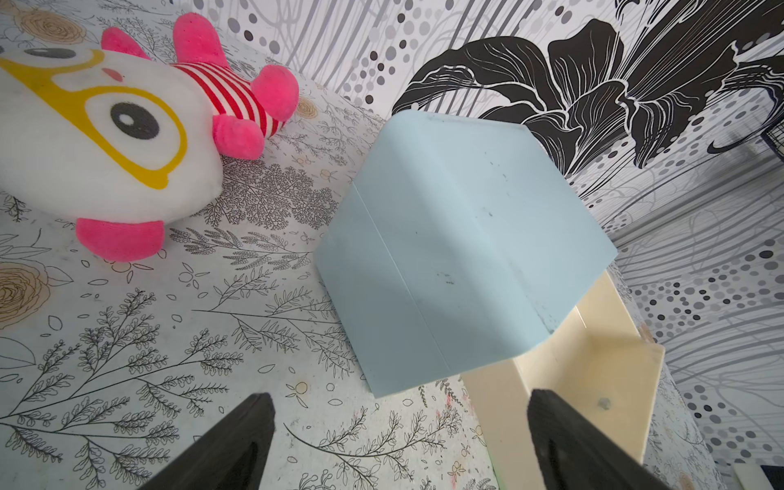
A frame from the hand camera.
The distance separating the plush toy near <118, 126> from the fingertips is 207 mm.
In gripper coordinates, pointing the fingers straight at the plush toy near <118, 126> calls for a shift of 160 mm left and 74 mm up.
